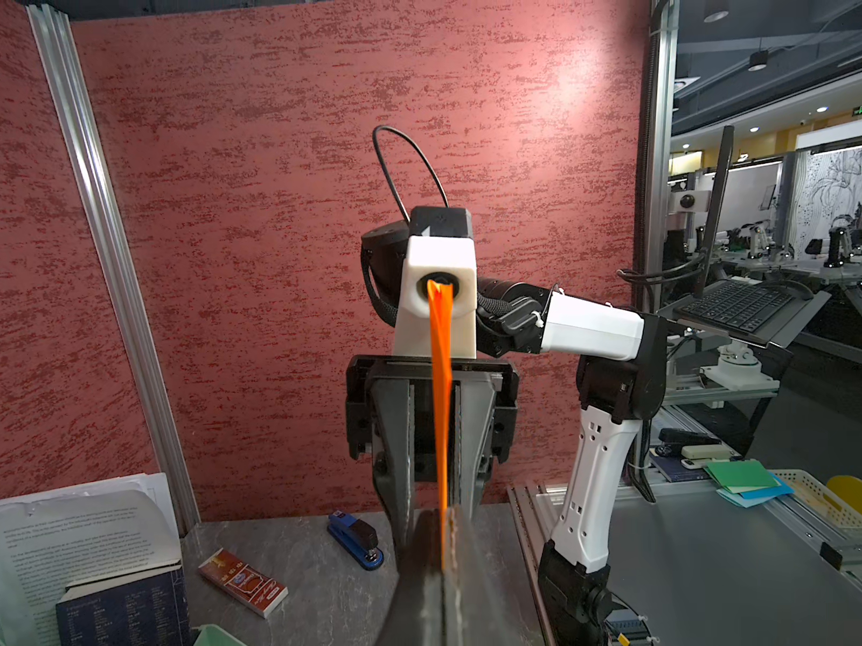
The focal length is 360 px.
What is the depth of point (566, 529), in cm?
49.1
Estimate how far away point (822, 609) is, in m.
0.551
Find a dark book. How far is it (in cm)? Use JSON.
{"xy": [132, 609], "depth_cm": 46.3}
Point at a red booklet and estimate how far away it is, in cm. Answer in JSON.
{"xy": [250, 586], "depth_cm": 64.4}
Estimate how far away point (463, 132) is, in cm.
67.5
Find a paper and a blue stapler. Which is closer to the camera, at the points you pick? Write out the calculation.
Paper: at (46, 543), depth ≈ 45.7 cm
Blue stapler: at (355, 534), depth ≈ 69.9 cm
Compare the depths: 45.7 < 69.9
Closer: paper
